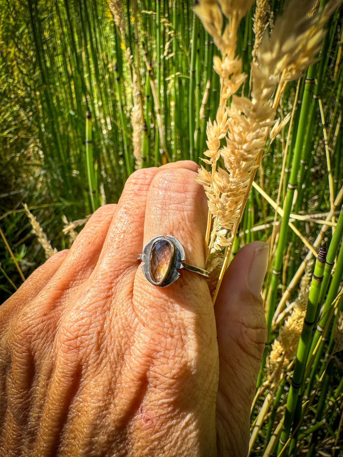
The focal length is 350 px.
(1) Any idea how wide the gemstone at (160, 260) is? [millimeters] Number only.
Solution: 6
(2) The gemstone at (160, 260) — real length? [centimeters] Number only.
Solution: 1.3
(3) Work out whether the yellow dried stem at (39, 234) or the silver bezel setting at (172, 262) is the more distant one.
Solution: yellow dried stem
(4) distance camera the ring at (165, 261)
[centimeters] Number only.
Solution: 10.4
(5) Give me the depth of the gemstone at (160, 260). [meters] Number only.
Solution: 0.105
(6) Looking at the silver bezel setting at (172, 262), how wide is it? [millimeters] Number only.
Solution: 13
